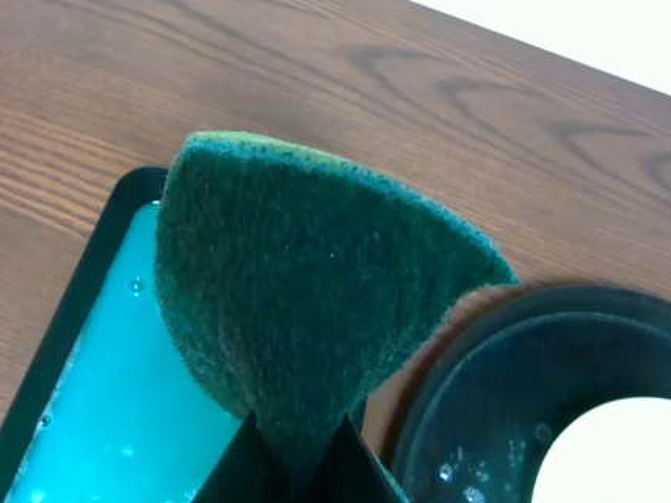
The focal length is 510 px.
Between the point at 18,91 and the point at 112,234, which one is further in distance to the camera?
the point at 18,91

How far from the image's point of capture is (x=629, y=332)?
398 mm

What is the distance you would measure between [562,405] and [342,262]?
1.121 ft

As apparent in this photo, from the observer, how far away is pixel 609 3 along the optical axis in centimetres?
47.3

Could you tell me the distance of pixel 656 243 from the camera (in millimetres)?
453

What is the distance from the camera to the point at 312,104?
0.430 m

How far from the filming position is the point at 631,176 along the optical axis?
1.573 feet

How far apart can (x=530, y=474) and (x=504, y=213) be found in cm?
19.8

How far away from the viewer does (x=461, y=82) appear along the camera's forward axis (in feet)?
1.576

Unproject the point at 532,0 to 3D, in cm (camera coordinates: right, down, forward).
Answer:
(18.0, -23.2, 48.4)

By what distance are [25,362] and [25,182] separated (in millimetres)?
130

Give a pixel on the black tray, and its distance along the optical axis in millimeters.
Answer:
(529, 351), 374 millimeters

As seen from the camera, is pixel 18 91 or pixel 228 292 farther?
pixel 18 91

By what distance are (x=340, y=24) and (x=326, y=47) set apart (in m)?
0.035

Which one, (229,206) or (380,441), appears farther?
(380,441)

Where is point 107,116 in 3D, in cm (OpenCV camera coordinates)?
(-17.6, -10.4, 38.1)

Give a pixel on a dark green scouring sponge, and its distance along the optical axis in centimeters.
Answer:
(301,289), 7.9 centimeters

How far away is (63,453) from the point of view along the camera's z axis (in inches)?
10.81

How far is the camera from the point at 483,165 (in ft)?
1.461
